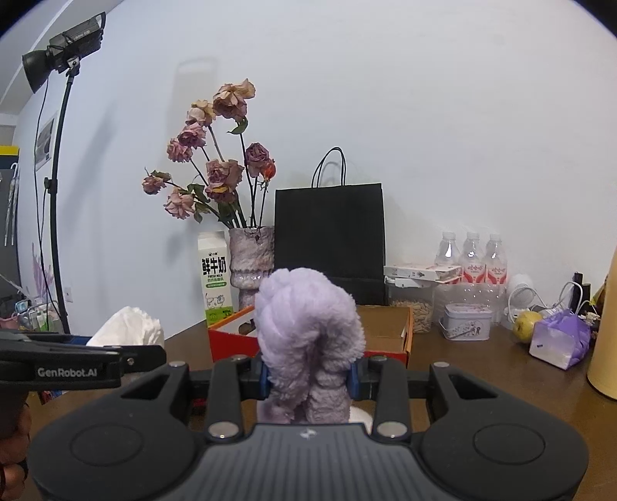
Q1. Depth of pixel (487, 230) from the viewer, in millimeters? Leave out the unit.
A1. 608

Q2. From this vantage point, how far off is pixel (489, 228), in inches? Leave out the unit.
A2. 23.9

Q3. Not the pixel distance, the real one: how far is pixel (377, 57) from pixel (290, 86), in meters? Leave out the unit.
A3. 0.264

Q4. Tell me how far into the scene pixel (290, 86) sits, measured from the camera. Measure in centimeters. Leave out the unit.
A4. 68.9

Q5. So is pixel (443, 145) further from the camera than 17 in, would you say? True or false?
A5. True.

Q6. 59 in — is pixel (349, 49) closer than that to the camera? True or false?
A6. True.

